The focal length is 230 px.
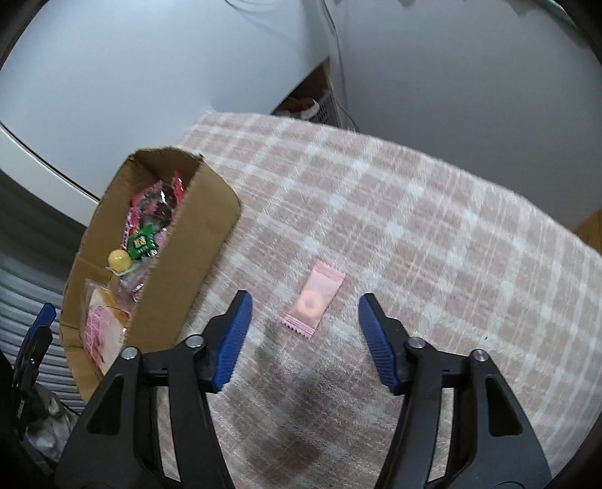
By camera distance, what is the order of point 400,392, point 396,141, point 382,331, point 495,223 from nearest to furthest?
point 400,392, point 382,331, point 495,223, point 396,141

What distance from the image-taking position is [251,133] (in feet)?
0.767

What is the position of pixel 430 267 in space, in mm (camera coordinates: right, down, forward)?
(85, 19, 136)

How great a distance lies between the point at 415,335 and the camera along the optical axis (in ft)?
0.407

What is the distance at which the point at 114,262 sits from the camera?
6.90 inches

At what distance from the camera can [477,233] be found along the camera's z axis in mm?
133

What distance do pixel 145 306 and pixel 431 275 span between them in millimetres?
189

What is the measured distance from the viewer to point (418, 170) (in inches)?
6.42

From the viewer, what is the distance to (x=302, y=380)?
0.435 ft

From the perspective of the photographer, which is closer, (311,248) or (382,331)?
(382,331)

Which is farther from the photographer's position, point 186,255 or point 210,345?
point 186,255

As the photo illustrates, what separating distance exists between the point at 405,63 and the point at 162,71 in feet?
1.701

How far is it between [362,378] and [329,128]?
209mm

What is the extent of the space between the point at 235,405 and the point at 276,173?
19.7 centimetres

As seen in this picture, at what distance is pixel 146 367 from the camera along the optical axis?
61 millimetres

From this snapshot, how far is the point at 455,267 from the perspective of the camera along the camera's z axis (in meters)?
0.131

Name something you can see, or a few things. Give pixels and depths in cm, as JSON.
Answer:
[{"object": "pink-and-white checked cloth", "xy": [432, 210], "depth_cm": 14.9}, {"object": "small pink candy wrapper", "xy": [314, 302], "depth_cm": 14.7}]

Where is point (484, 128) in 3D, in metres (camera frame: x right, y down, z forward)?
(0.469, -0.283, 0.407)
